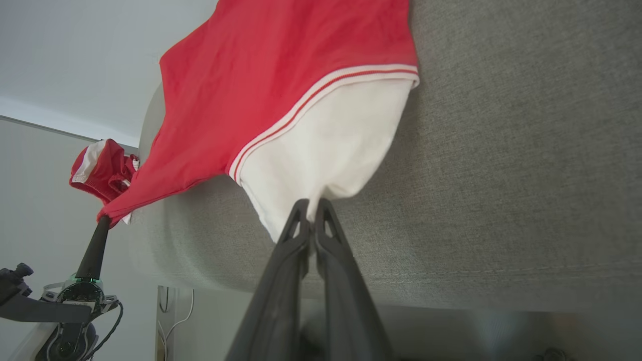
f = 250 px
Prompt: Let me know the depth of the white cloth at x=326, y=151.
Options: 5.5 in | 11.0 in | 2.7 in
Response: 5.5 in

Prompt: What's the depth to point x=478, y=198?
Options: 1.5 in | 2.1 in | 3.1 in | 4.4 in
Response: 4.4 in

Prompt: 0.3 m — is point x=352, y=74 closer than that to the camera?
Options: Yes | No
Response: Yes

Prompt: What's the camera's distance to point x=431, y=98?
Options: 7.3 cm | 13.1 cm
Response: 13.1 cm

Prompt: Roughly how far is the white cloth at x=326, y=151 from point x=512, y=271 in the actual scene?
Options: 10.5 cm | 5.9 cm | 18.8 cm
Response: 10.5 cm

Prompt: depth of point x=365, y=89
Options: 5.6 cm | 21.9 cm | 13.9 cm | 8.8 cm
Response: 13.9 cm

